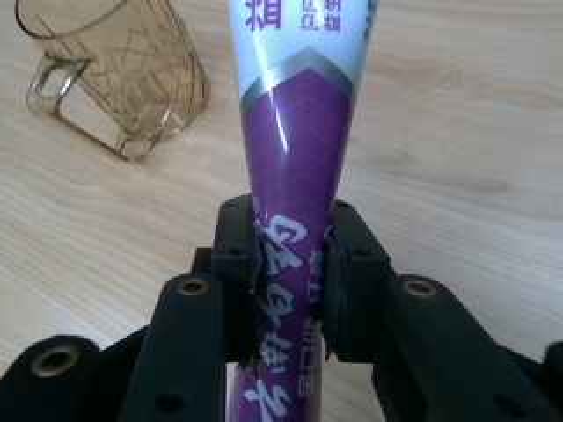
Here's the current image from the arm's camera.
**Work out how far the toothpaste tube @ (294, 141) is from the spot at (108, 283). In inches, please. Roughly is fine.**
Approximately 8 inches.

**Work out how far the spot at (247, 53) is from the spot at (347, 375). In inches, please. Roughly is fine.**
Approximately 6 inches.

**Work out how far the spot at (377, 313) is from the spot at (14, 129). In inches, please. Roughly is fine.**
Approximately 13 inches.

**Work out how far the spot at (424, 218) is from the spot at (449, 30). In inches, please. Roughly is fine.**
Approximately 5 inches.

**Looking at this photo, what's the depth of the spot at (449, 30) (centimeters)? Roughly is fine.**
Approximately 25 centimeters.

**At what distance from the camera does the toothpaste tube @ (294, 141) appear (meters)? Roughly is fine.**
Approximately 0.08 meters.

